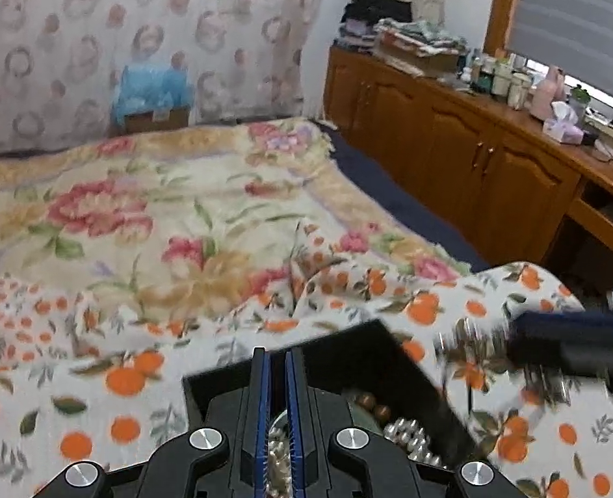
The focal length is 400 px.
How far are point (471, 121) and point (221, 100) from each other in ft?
4.020

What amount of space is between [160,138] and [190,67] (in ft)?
2.584

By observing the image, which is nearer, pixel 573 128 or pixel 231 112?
pixel 573 128

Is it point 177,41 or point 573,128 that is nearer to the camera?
point 573,128

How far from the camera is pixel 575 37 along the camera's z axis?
1.281 metres

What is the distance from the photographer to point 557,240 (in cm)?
121.3

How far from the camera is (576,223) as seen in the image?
120.9cm

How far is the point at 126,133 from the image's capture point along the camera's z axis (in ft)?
5.303

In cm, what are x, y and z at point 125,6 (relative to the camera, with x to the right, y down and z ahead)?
(-80.7, -112.9, 146.1)

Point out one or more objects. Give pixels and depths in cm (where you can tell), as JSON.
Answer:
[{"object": "pearl strand", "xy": [277, 459]}, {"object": "floral blanket", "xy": [149, 209], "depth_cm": 92.3}, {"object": "black open box", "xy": [348, 348], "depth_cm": 24.4}]

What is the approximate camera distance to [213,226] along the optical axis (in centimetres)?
89.2

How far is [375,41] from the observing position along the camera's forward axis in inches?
70.75

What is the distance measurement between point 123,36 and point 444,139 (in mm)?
1515

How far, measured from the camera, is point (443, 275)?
86.5 centimetres

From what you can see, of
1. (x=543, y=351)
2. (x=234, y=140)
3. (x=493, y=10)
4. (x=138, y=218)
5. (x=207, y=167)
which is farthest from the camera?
(x=493, y=10)

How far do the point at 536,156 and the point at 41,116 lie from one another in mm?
2097

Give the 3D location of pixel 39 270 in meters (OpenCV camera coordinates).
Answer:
(-0.542, 0.040, 0.684)

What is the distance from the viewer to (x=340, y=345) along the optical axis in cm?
23.9
